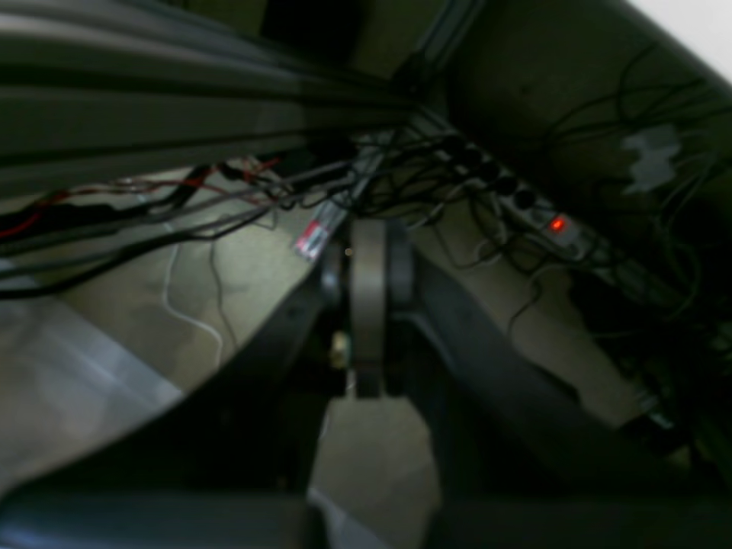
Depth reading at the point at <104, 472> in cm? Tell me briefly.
Looks like 4.8 cm.
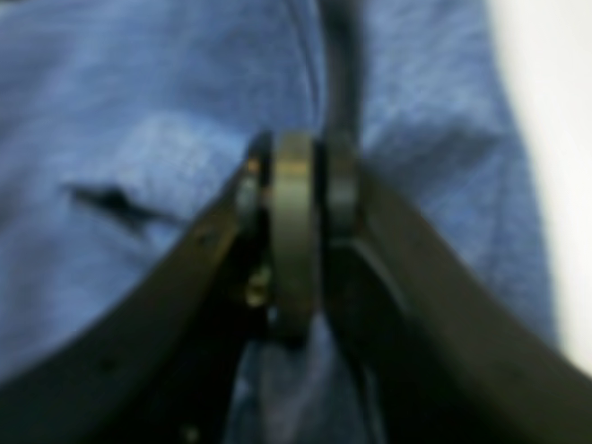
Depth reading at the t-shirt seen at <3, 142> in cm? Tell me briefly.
Looks like 14.8 cm.
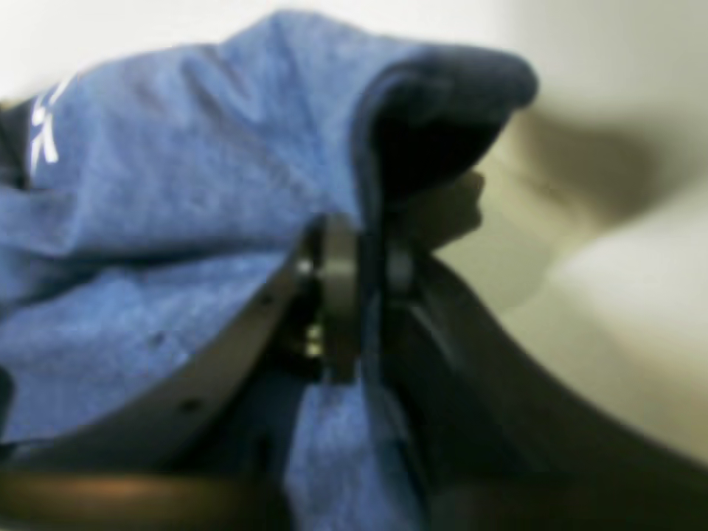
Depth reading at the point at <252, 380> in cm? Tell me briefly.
Looks like 6.3 cm.
